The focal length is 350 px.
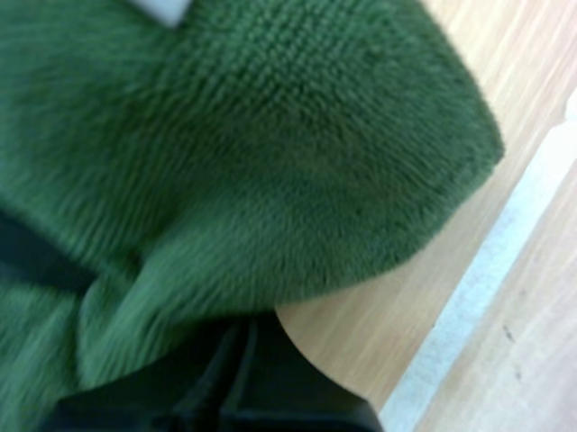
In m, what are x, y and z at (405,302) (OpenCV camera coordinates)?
(0.041, 0.030, 0.127)

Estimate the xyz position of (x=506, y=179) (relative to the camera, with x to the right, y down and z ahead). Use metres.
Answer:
(0.078, -0.014, 0.127)

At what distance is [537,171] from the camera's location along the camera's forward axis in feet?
0.410

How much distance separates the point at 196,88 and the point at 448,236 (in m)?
0.101

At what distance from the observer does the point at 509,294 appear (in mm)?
120

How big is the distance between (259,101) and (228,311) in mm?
65

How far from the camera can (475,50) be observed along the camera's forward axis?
0.137 metres

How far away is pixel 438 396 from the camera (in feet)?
0.392

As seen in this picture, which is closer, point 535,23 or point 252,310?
point 252,310

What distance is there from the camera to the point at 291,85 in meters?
0.109

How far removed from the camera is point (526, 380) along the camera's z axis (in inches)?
4.54

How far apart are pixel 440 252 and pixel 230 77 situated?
3.71 inches

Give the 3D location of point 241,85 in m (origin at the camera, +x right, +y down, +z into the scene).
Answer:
(-0.016, -0.042, 0.109)

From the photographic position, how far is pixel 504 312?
12.0 cm

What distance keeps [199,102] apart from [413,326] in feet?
0.347

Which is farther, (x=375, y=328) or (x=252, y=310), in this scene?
(x=375, y=328)

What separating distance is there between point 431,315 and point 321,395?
82 mm

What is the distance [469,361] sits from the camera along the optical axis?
11.9cm

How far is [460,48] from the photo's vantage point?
0.138 m

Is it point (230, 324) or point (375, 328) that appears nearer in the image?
point (230, 324)
